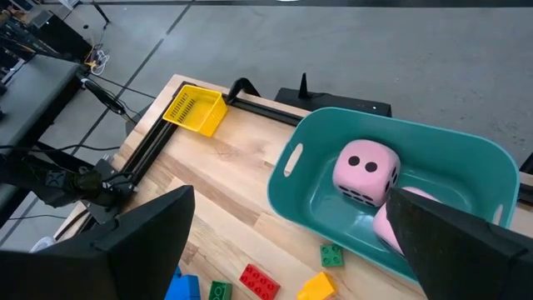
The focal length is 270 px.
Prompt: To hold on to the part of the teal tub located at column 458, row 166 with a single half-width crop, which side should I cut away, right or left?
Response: left

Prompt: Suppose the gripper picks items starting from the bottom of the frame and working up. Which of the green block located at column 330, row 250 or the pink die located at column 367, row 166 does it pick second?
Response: the pink die

